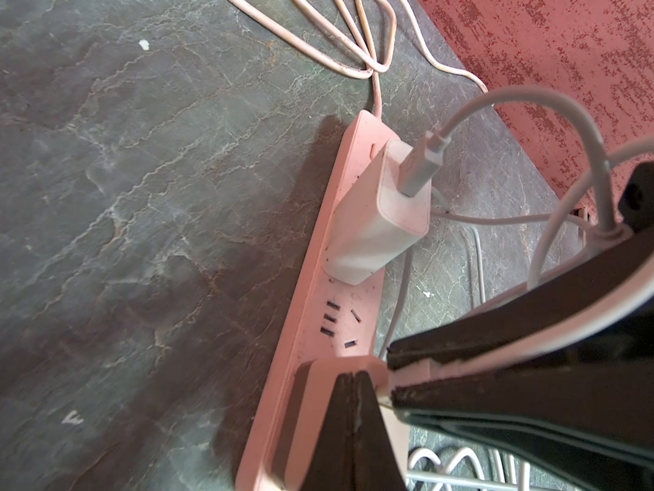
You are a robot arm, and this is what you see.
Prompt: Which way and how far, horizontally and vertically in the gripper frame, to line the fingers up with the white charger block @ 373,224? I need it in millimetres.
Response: 8 millimeters to the right and 27 millimeters up.

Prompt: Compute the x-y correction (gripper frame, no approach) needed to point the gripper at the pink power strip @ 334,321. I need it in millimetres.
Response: 9 millimeters to the left and 28 millimeters down.

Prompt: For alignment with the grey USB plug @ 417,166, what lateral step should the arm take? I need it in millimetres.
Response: 25 millimeters to the right.

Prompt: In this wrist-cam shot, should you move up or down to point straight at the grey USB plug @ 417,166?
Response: Up.

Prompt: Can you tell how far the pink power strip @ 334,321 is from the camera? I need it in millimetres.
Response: 156 millimeters.

